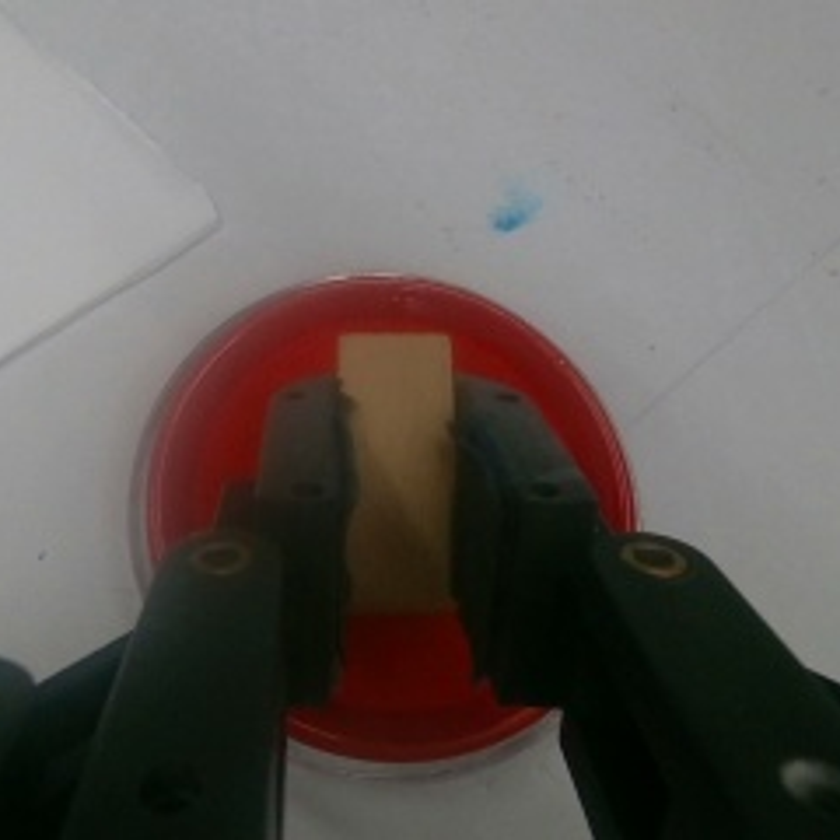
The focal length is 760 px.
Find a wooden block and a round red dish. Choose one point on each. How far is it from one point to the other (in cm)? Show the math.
Wooden block: at (390, 365), depth ≈ 9.9 cm
Round red dish: at (407, 715), depth ≈ 10.8 cm
Gap in the image plane ≈ 4.9 cm
Depth gap = 10.8 - 9.9 = 0.9 cm
Straight-line distance = sqrt(gap in the image plane^2 + depth gap^2) = sqrt(4.9^2 + 0.9^2) = 5.0 cm
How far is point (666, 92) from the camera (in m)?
0.168
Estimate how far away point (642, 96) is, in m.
0.167
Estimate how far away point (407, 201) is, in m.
0.152
